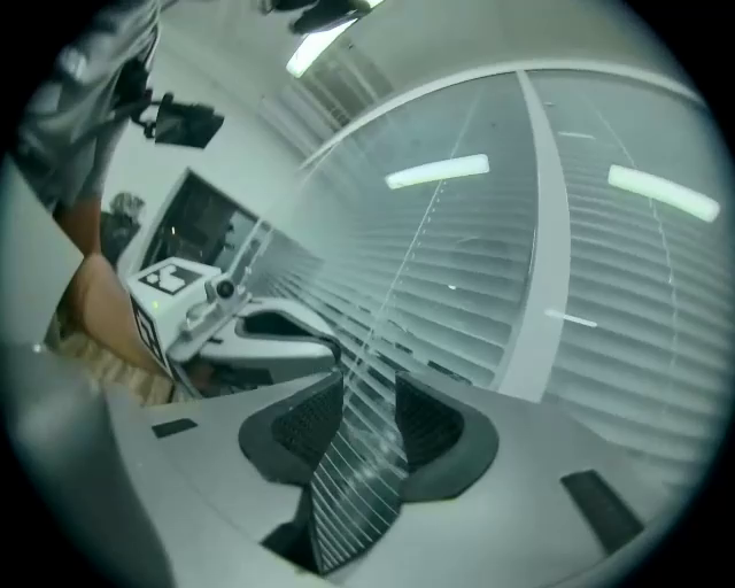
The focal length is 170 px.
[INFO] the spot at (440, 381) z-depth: 68 mm
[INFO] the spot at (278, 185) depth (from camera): 2682 mm
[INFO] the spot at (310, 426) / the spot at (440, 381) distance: 61 mm
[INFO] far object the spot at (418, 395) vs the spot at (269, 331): the spot at (269, 331)
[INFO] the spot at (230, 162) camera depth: 2185 mm
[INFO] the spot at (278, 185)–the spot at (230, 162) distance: 1040 mm
